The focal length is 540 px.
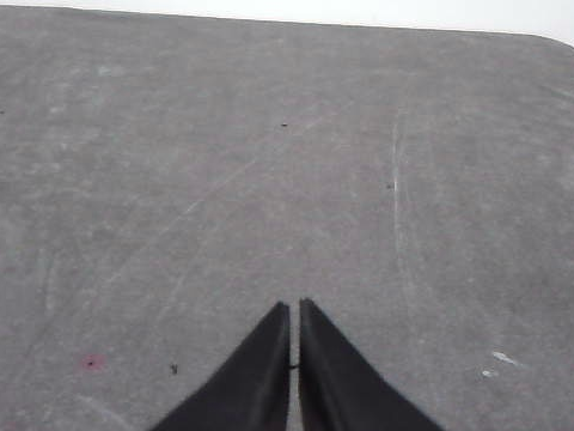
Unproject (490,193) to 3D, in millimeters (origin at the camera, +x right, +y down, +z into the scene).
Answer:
(147, -16, 388)

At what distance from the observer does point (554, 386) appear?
0.842ft

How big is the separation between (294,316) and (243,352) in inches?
6.49

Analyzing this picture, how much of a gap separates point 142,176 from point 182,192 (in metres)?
0.03

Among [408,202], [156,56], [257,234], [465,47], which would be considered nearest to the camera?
[257,234]

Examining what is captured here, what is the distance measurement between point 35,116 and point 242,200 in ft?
0.66

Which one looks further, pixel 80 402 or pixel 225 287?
pixel 225 287

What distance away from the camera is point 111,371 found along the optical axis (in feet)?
0.81

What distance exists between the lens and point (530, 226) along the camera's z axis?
35.8 centimetres

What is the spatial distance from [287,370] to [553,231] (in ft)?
1.00

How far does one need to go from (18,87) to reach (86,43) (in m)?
0.13

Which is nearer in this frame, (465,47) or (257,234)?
(257,234)

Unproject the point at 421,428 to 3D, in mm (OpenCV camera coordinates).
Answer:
(18, 29, 76)

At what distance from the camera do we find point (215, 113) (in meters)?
0.46

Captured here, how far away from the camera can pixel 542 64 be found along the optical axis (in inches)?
24.56

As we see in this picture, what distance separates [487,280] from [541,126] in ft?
0.78

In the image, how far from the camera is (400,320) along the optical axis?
28.3 cm

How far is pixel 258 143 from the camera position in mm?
424

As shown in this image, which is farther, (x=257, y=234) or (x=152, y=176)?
(x=152, y=176)

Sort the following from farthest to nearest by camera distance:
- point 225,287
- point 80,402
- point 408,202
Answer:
1. point 408,202
2. point 225,287
3. point 80,402

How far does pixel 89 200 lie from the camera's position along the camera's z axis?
348 mm

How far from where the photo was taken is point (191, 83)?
0.51m

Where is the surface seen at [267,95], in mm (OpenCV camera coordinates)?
(-18, -112, 499)
